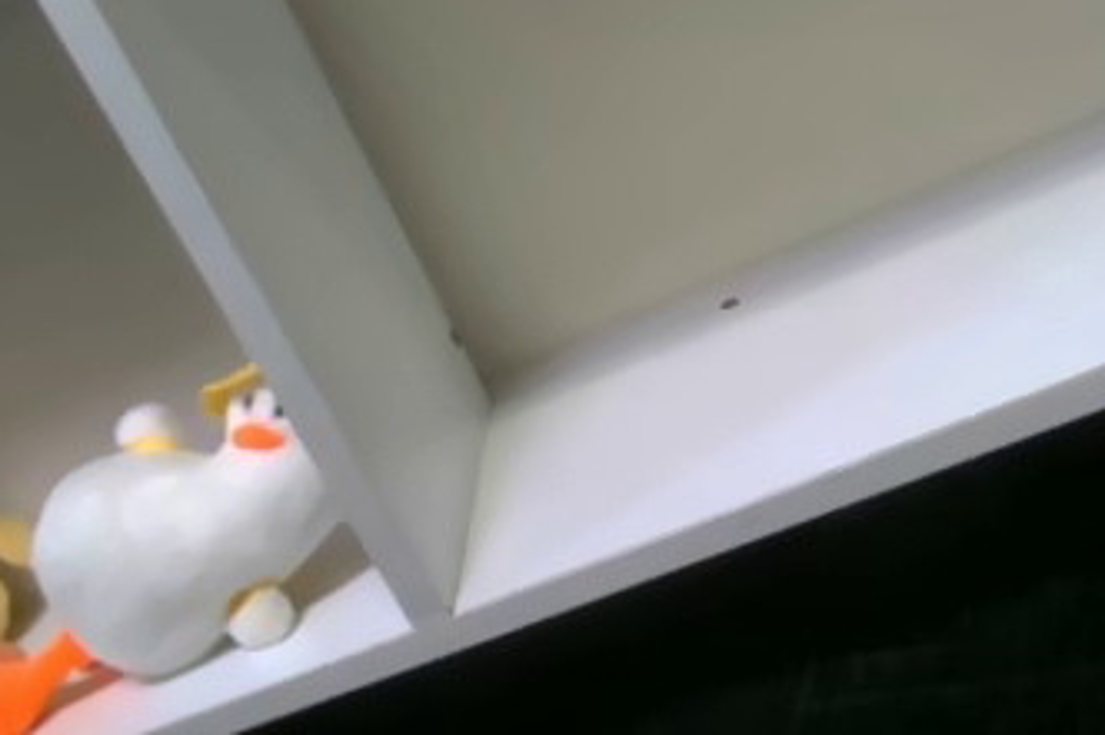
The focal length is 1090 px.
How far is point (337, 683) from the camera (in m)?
0.340
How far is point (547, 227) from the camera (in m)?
0.472
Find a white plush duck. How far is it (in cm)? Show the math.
Location: (174, 533)
Edge pixels: (88, 462), (169, 673)
Size in pixels = √((169 - 88)² + (673 - 462)²) = 226 px
Physical size ≈ 7.6 cm
Depth = focal length · physical size / size in pixels = 1090 · 7.6 / 226 = 36.7 cm
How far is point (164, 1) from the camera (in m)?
0.295
